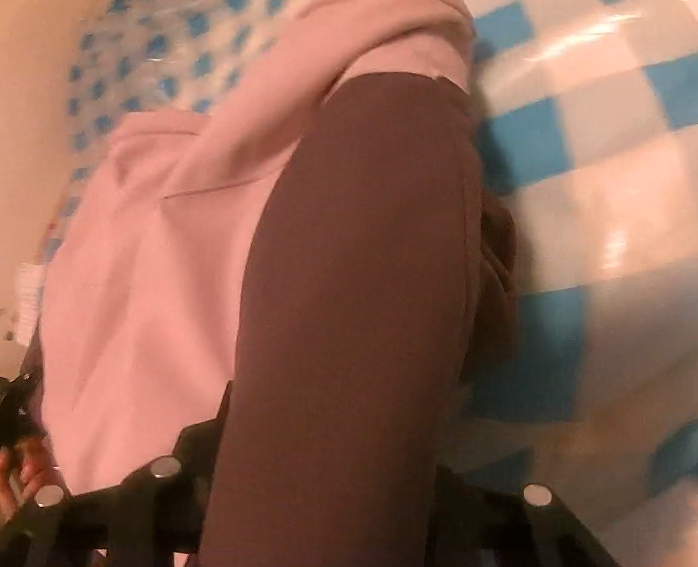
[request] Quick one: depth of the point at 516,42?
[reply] Around 206 mm
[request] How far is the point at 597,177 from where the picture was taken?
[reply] Around 152 mm
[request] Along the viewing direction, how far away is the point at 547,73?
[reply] Around 184 mm
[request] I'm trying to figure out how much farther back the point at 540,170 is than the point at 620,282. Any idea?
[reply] Around 43 mm
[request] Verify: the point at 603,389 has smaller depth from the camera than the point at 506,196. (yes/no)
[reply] Yes
